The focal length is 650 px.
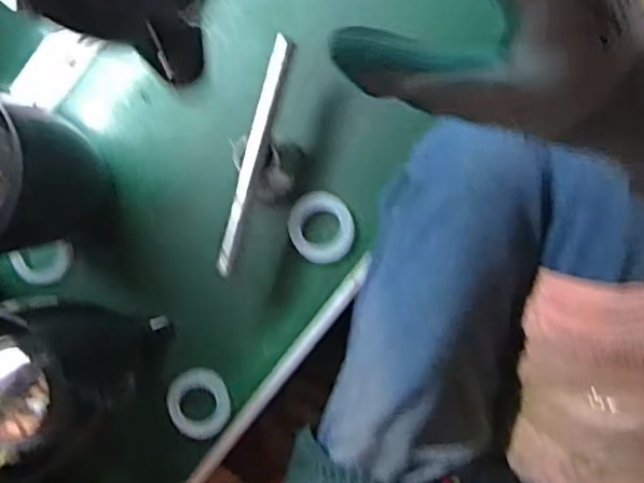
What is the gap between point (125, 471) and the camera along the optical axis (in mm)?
611

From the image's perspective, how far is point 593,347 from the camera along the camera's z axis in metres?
0.447

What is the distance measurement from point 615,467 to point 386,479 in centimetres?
17.0

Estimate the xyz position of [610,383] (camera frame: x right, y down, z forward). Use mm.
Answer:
(205, 101, 456)

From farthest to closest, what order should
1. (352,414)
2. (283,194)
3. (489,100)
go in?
1. (283,194)
2. (352,414)
3. (489,100)

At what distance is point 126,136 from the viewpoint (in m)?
0.615

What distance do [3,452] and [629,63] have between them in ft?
1.516

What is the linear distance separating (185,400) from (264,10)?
37.4 cm

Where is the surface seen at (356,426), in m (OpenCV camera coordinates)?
(0.028, 0.152, 0.531)

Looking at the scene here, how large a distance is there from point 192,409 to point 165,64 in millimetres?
357

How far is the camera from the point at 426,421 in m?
0.506

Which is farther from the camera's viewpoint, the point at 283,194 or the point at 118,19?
the point at 283,194

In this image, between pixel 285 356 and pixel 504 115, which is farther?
pixel 285 356

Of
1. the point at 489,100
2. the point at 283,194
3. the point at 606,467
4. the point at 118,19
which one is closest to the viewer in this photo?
the point at 489,100

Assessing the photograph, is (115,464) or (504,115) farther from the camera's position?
(115,464)

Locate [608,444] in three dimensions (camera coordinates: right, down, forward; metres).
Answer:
(0.210, 0.149, 0.469)

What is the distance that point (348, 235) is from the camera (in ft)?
1.942

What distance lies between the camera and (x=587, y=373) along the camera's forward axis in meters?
0.465

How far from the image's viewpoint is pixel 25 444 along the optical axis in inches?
18.78

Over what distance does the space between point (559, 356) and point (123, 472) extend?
406 millimetres

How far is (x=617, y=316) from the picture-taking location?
17.25 inches

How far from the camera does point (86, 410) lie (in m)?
0.563

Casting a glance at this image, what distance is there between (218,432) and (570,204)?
379 millimetres
